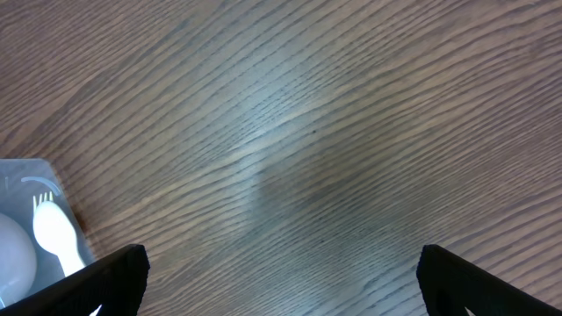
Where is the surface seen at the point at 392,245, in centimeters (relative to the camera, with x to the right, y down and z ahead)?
(10.2, 7.9, 25.2)

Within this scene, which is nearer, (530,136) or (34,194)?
(530,136)

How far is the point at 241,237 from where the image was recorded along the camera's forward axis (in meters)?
0.261

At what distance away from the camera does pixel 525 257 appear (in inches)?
9.63

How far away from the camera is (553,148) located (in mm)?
237

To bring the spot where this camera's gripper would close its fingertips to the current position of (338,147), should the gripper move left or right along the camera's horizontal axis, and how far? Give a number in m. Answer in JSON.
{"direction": "right", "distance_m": 0.053}

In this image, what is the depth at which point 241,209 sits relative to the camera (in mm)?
259

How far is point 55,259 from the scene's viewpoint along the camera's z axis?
26.3 centimetres

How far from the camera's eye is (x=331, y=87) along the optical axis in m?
0.246

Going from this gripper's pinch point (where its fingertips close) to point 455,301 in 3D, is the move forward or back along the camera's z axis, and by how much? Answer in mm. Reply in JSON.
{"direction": "back", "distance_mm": 17}

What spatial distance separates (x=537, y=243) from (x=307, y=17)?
0.911 feet

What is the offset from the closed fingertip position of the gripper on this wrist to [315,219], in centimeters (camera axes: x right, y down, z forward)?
(3.3, 2.1, 16.0)

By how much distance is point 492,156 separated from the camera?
24.1 centimetres

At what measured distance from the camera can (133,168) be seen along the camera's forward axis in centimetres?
26.4

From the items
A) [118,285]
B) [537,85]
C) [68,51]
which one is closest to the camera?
[118,285]

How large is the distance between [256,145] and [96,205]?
0.541 feet

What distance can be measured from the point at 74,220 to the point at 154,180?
0.086 meters

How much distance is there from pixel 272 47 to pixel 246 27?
0.029 m

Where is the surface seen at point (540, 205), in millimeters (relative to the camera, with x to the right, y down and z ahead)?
(224, 42, 241)

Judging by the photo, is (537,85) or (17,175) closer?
(537,85)

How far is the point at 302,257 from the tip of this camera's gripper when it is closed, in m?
0.174

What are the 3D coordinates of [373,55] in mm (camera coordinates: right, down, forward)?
(81, -86, 242)

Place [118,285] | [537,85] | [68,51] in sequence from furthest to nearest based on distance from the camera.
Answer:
[68,51], [537,85], [118,285]

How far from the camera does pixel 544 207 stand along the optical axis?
0.241 meters

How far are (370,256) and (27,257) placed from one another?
31.3 centimetres

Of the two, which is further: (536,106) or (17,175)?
(17,175)

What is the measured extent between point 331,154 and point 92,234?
23.8 centimetres
